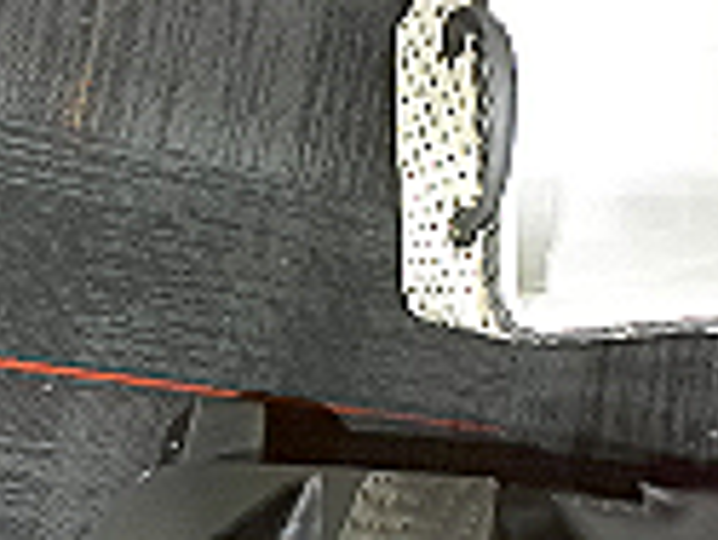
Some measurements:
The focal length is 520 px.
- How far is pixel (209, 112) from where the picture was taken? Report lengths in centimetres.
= 44.6
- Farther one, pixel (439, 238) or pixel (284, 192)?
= pixel (284, 192)
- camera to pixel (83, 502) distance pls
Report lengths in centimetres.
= 41.6
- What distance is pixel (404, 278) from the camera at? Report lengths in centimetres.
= 46.4
